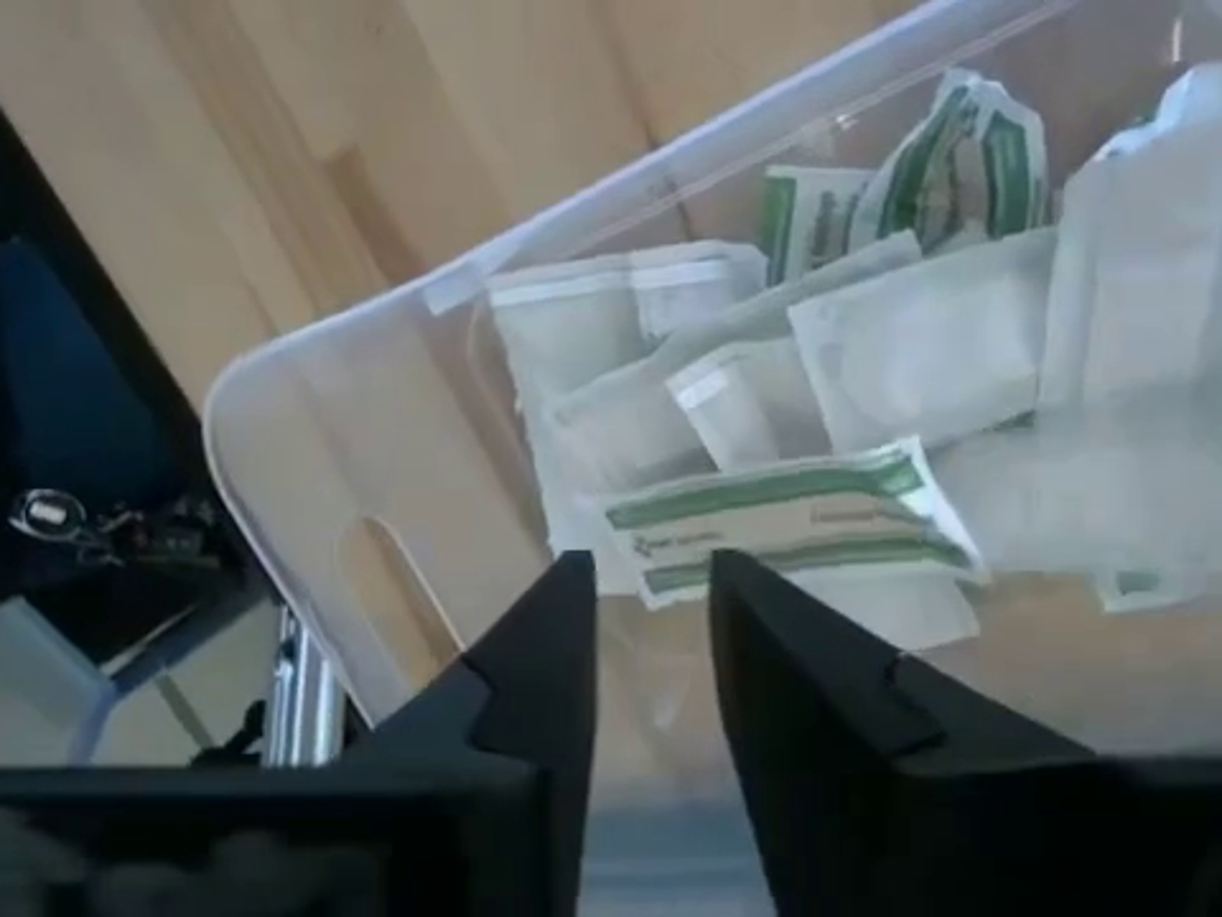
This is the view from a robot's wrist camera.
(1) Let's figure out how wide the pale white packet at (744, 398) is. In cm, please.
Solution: around 2.7 centimetres
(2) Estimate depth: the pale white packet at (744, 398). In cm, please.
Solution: around 18.3 centimetres
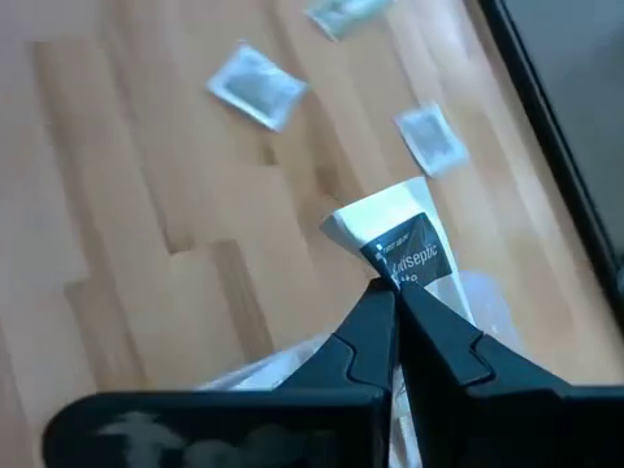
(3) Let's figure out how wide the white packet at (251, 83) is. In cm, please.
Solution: around 5.7 centimetres
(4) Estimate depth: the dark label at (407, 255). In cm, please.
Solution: around 11.3 centimetres
